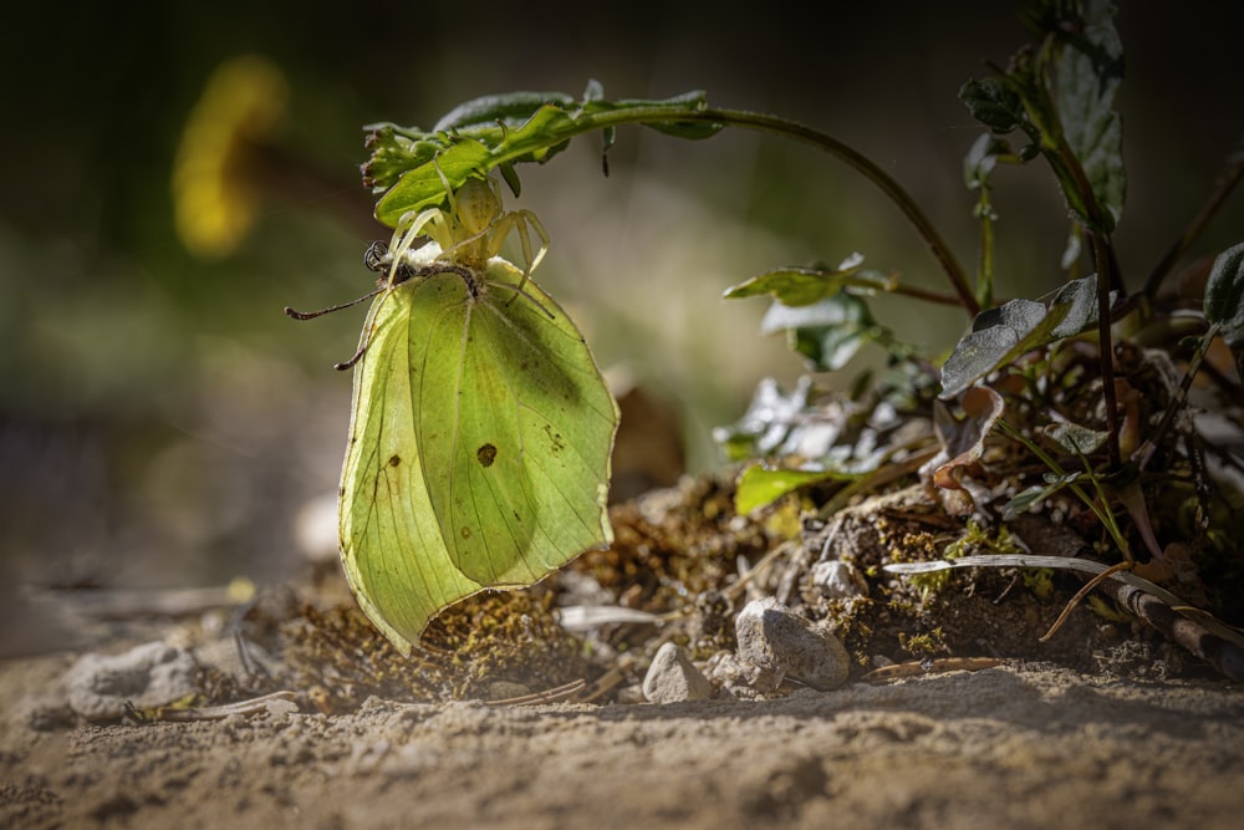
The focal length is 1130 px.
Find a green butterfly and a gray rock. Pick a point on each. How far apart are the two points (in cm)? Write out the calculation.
Green butterfly: pixel (469, 422), depth ~ 8.8 cm
Gray rock: pixel (129, 680), depth ~ 9.4 cm
Difference across the image ~ 3.6 cm
Depth difference = 9.4 - 8.8 = 0.6 cm
Total distance = sqrt(difference across the image**2 + depth difference**2) = sqrt(3.6**2 + 0.6**2) = 3.6 cm
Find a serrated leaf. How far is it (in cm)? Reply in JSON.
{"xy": [811, 283], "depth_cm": 9.3}
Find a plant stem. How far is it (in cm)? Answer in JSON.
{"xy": [814, 141], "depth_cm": 8.5}
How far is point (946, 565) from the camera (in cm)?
8.1
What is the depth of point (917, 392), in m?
0.103
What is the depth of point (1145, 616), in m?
0.076
